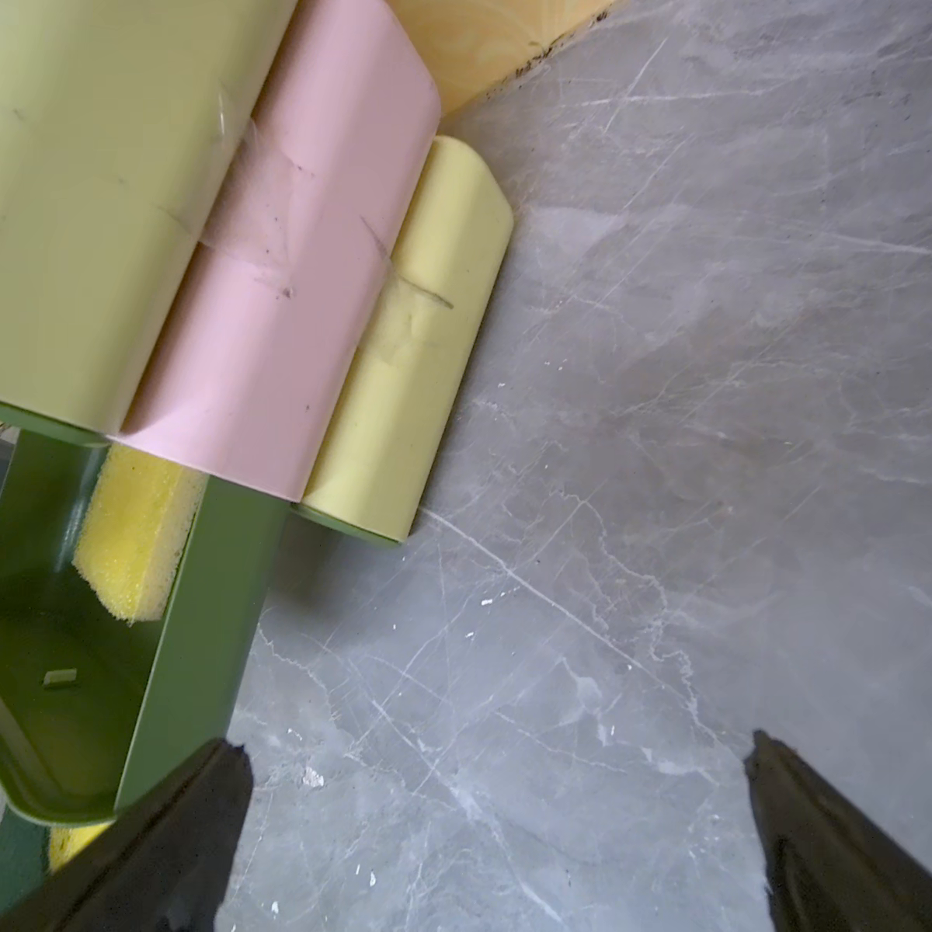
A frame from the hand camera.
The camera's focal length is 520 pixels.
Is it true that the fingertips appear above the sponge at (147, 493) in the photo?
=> no
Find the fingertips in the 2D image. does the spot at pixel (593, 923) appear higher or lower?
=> lower
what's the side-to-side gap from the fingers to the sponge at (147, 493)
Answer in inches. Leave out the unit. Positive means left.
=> +6.6
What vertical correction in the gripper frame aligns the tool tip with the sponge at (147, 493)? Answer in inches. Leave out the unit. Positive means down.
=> +1.5
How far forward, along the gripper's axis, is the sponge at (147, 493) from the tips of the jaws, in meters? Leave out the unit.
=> 0.164
